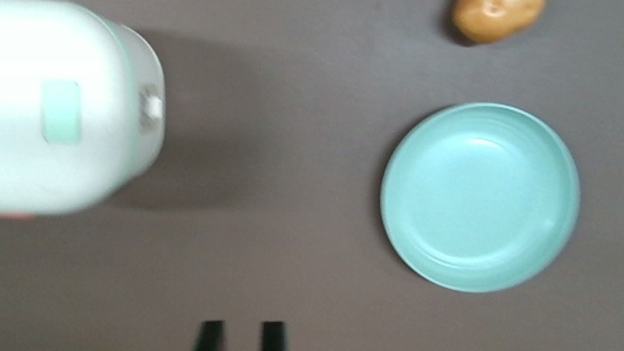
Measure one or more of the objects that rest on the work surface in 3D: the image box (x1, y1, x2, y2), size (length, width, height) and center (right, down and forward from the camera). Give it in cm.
turquoise plate: [382, 103, 579, 293], [19.9, 19.4, 2.1], [17.2, 2.4, 54.9] cm

